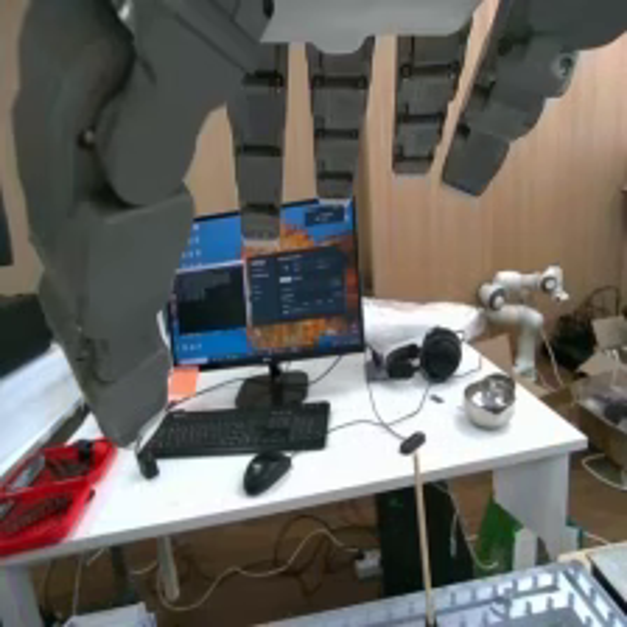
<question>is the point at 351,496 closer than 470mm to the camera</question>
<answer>No.</answer>
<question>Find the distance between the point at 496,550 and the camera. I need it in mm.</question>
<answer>The distance from the camera to the point at 496,550 is 1215mm.</answer>
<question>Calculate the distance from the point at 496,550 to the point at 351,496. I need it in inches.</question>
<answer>The actual distance between the point at 496,550 and the point at 351,496 is close to 30.0in.</answer>
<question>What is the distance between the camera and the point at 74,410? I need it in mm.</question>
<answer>The z-distance from the camera to the point at 74,410 is 1223mm.</answer>
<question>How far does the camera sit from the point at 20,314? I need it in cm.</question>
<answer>Seen from the camera, the point at 20,314 lies at a depth of 110.6cm.</answer>
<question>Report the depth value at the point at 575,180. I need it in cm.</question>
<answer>The depth of the point at 575,180 is 272.6cm.</answer>
